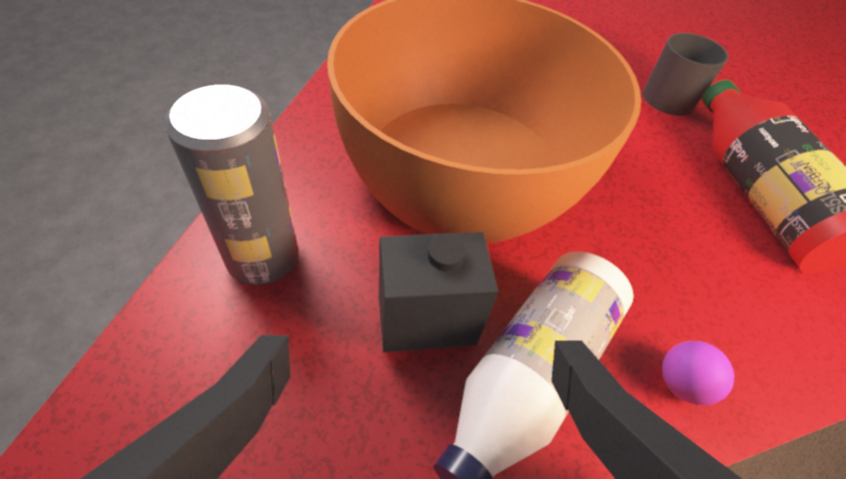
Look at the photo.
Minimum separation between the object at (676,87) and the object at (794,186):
0.006m
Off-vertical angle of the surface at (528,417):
55 deg
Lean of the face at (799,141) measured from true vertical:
76 deg
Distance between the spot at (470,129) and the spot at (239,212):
0.255m
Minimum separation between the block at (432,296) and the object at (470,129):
0.019m
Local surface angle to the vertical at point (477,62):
17 deg
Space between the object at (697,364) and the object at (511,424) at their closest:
0.035m
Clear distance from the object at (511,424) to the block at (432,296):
0.011m
